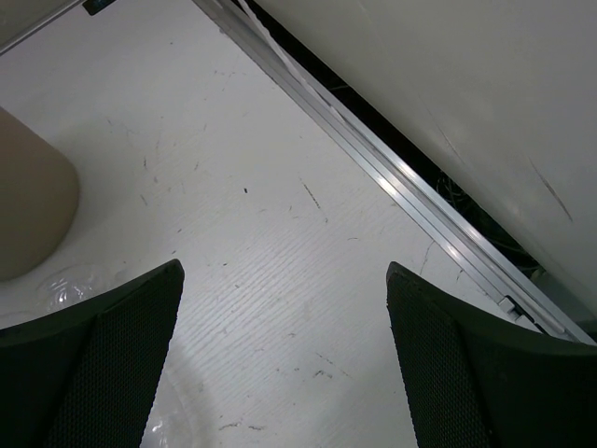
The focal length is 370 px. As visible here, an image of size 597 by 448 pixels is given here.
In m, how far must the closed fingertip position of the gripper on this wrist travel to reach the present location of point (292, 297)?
0.173

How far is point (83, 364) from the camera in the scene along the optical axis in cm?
8.2

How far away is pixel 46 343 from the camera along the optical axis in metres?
0.070

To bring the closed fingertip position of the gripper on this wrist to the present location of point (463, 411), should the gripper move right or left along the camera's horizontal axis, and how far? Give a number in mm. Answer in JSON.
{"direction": "right", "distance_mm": 42}

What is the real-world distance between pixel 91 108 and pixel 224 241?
9.73 inches

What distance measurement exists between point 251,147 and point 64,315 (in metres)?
0.303

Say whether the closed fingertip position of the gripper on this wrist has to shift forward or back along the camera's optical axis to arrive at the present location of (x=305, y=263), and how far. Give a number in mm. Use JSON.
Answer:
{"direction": "forward", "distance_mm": 176}

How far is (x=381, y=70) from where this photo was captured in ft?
1.110

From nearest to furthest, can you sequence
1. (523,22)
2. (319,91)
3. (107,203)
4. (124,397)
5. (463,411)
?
(463,411) < (124,397) < (523,22) < (107,203) < (319,91)

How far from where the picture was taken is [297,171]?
14.06 inches

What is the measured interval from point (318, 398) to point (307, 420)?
0.74 inches

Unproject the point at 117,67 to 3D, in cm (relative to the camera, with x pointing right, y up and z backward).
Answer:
(-22.3, 19.9, -44.4)

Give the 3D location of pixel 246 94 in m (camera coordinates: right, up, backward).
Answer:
(-0.057, 0.147, -0.398)

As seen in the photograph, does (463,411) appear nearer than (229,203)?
Yes

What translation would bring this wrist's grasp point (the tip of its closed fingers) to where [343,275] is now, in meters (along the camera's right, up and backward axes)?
(0.045, -0.023, -0.168)

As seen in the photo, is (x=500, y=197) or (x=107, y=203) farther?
(x=107, y=203)

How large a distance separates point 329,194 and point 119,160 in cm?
23.4

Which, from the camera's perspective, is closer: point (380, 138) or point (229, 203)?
point (229, 203)

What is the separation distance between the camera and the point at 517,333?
7.8 centimetres

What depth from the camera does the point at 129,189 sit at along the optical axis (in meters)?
0.381

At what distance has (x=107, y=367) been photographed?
9.1 centimetres

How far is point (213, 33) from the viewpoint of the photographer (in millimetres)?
438

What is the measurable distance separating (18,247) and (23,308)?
65mm

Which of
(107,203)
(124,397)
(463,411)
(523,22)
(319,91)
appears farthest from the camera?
(319,91)

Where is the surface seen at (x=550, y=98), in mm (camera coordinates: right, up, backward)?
(146, 76, -208)

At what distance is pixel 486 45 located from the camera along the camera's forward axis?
0.733 feet
